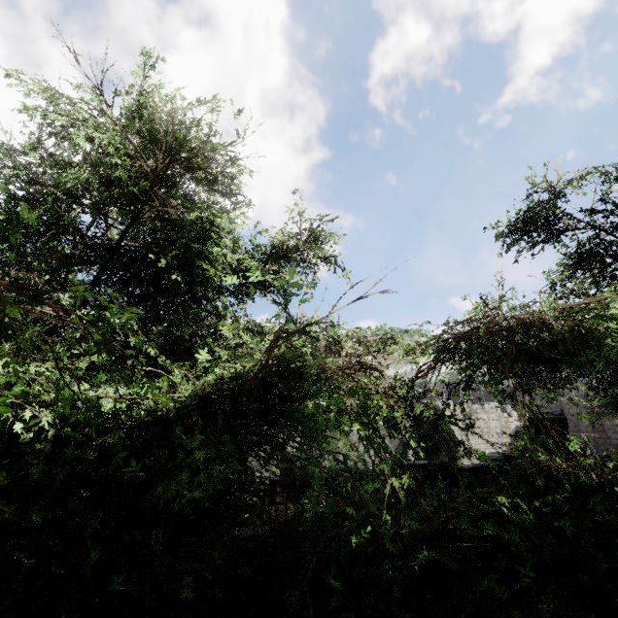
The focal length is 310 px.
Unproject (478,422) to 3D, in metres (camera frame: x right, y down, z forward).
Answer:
(15.32, 10.23, 28.06)

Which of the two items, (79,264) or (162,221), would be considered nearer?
(162,221)

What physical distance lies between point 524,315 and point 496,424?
31.2 meters

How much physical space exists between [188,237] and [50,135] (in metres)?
2.17

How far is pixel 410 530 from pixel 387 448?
1913 millimetres

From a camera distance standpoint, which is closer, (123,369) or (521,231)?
(123,369)

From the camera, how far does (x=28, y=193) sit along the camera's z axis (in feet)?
14.9

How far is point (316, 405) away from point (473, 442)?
30.7 m

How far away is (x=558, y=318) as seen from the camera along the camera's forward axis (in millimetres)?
2711

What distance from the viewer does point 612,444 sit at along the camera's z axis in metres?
21.0

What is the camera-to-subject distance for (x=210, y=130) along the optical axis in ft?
10.7

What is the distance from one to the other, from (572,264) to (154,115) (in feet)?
22.3

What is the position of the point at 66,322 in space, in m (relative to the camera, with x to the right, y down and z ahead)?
(-2.40, 0.13, 3.07)

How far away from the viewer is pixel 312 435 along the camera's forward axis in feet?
10.1

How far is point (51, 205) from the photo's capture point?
11.2 ft

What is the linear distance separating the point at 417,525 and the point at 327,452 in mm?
984

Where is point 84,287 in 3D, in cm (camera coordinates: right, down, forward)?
(-82, -8, 114)

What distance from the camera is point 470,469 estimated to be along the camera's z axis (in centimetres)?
839

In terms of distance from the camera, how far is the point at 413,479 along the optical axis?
26.9ft

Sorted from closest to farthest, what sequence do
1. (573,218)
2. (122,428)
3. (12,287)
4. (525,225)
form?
(12,287), (122,428), (573,218), (525,225)

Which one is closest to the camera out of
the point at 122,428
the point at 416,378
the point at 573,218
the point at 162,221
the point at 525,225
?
the point at 122,428

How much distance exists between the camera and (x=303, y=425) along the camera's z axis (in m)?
2.87

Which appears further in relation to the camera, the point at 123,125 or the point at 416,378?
the point at 123,125
